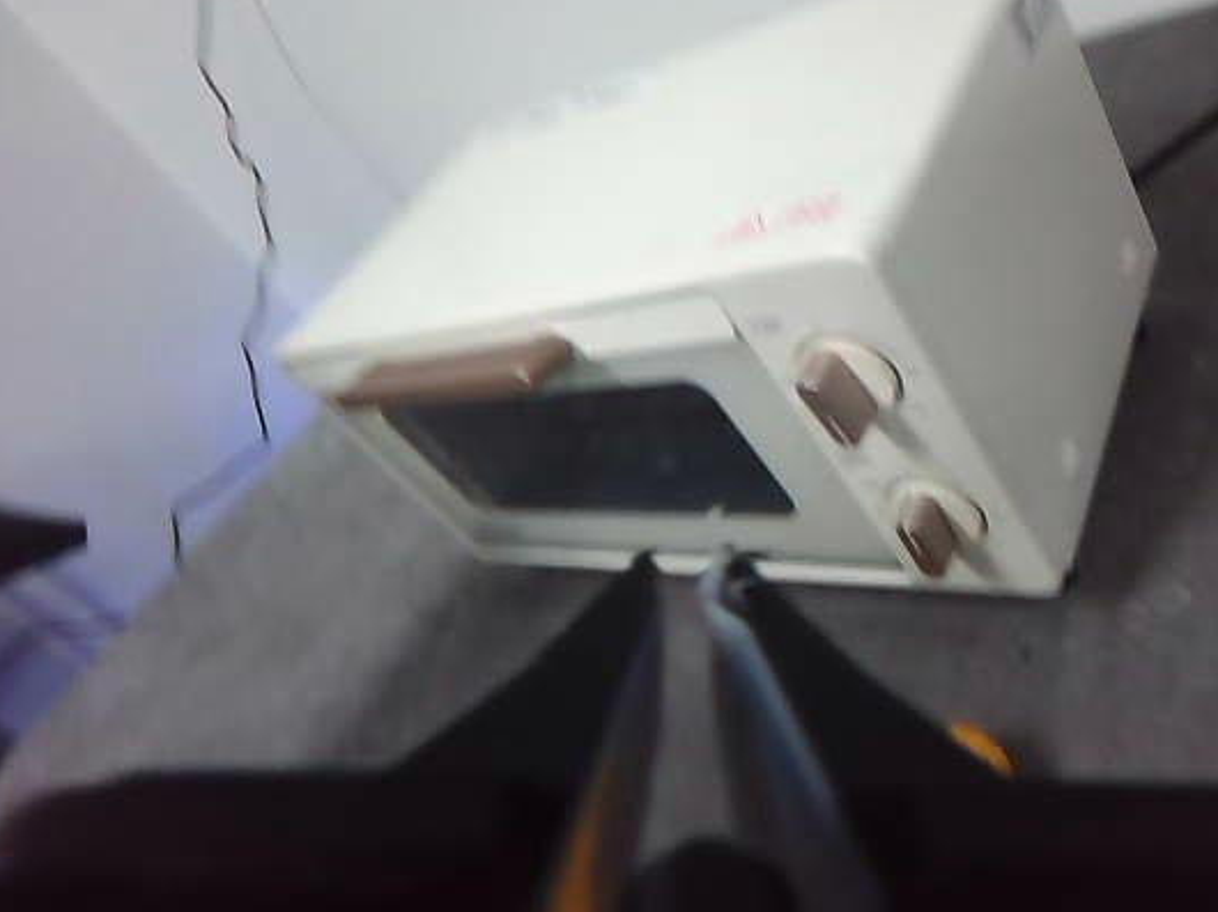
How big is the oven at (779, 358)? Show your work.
Actual size ~ 39.8 cm
Edge pixels: (423, 496), (1145, 217)
Apparent size = sqrt((1145 - 423)**2 + (496 - 217)**2) = 774 px
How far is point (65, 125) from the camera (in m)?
1.158
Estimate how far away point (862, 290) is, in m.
0.319
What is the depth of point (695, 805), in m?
0.446
